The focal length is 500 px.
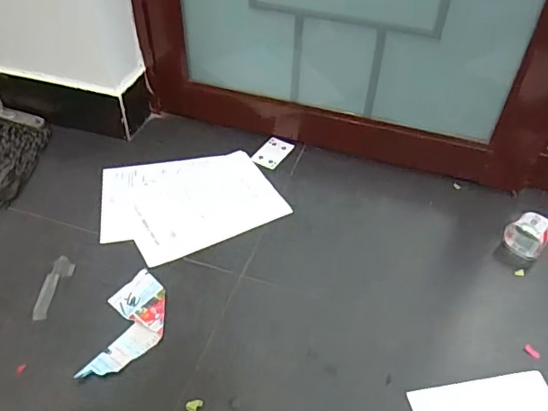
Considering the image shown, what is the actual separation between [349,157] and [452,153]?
0.210 meters

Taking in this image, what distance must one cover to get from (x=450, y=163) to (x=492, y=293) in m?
0.275

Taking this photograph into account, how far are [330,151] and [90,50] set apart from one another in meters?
0.522

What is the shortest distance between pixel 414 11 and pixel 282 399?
0.647 meters

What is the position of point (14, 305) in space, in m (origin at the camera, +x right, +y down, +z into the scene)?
(-0.411, 0.158, 0.797)

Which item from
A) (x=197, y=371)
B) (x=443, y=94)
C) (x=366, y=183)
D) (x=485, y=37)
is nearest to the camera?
(x=197, y=371)

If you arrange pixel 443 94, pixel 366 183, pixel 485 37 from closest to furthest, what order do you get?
pixel 485 37
pixel 443 94
pixel 366 183

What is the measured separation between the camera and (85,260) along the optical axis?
33.95 inches

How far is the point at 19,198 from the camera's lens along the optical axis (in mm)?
966

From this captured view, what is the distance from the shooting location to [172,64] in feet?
3.619

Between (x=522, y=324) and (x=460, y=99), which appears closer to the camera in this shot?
(x=522, y=324)

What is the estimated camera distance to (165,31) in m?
1.054

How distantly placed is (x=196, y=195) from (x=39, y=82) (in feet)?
1.432

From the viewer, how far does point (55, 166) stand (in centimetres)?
103.6

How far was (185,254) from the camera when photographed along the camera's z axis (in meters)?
0.876

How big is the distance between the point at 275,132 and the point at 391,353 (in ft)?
1.844

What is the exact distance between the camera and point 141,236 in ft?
2.951

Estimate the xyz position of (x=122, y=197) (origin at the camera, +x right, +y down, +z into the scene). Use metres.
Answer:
(-0.291, -0.015, 0.963)

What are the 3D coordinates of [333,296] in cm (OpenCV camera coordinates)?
(9.9, 15.0, 82.7)

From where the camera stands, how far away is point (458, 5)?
0.801 metres

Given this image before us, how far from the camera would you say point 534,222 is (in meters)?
0.854

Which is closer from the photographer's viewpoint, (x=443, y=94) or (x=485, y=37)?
(x=485, y=37)

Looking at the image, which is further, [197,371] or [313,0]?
[313,0]
